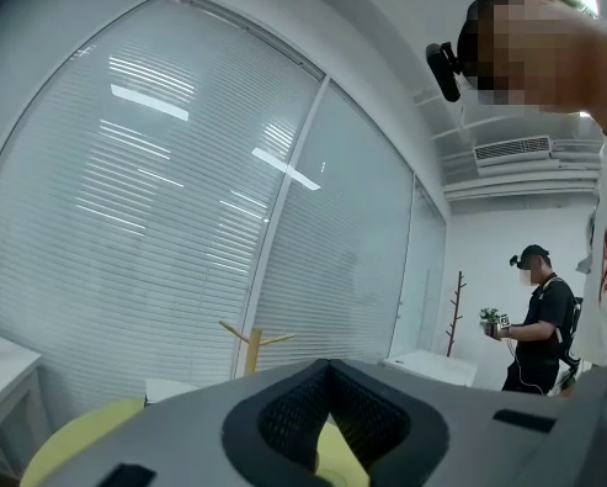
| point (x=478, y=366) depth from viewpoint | 126.9 cm |
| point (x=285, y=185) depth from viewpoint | 76.2 cm |
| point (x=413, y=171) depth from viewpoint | 149.3 cm |
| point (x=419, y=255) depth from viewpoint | 146.0 cm |
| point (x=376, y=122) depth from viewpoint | 118.8 cm |
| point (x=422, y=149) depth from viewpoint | 168.3 cm |
